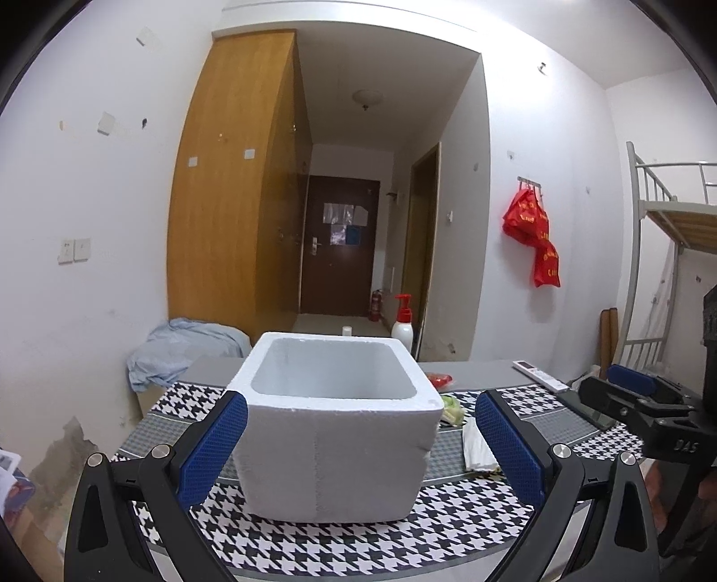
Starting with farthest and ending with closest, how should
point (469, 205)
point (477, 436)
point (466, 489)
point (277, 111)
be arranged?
1. point (469, 205)
2. point (277, 111)
3. point (477, 436)
4. point (466, 489)

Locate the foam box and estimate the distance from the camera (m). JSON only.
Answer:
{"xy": [334, 425], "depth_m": 0.197}

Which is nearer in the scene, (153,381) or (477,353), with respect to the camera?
(153,381)

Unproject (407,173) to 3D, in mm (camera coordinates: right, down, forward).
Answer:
(572, -1695, 3054)

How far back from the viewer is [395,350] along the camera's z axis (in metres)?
0.330

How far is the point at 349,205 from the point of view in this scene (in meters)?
3.840

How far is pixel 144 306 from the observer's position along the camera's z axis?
3.712 ft

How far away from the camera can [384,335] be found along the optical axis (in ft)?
11.095

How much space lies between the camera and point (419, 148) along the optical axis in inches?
101.78

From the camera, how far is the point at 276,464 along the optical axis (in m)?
0.201

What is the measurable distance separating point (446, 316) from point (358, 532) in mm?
1855

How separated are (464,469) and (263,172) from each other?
61.15 inches

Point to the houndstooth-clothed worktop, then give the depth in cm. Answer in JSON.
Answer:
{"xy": [359, 546], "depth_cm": 20.5}

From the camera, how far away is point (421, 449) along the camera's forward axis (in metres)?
0.216

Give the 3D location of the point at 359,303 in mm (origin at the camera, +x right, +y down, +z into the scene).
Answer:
(-20, -124, 4180)

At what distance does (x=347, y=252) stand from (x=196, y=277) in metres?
2.792

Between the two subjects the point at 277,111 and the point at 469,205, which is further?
the point at 469,205

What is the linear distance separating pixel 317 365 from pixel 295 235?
9.896 feet

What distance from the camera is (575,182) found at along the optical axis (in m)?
1.402
